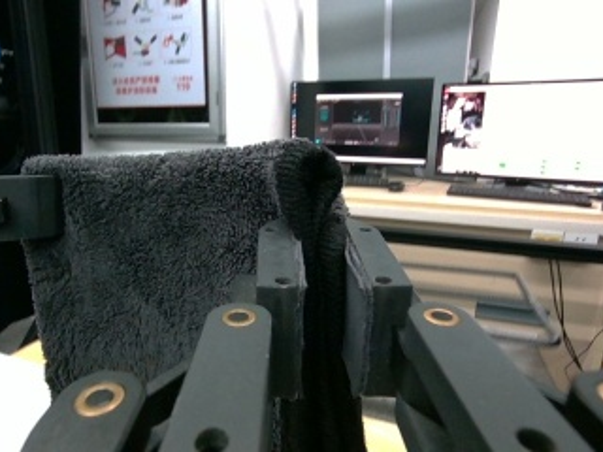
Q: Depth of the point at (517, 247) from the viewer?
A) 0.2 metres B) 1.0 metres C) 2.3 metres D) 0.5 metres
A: B) 1.0 metres
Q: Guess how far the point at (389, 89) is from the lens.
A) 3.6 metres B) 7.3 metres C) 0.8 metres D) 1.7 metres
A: D) 1.7 metres
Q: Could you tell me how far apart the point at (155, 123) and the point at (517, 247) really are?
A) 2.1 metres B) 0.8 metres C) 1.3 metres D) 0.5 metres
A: C) 1.3 metres
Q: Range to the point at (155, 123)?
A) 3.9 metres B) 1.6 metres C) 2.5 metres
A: B) 1.6 metres
